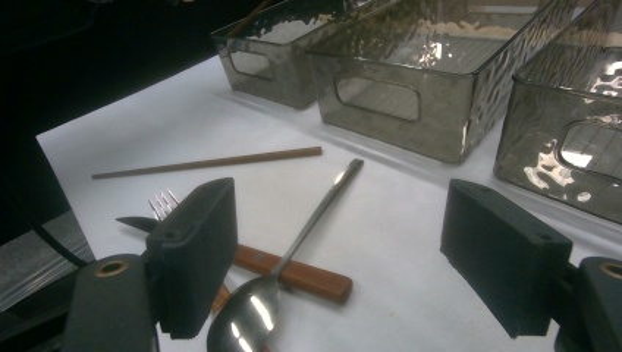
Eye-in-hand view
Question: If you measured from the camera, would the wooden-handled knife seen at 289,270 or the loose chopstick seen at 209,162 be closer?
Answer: the wooden-handled knife

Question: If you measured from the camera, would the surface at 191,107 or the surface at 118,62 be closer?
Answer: the surface at 191,107

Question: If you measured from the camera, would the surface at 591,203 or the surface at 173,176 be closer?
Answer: the surface at 591,203

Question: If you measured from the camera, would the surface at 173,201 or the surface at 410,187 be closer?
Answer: the surface at 410,187

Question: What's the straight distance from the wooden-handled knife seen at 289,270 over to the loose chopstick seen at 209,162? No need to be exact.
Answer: 169 mm

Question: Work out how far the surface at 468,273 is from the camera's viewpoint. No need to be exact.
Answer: 89 mm

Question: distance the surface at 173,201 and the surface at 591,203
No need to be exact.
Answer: 305 mm

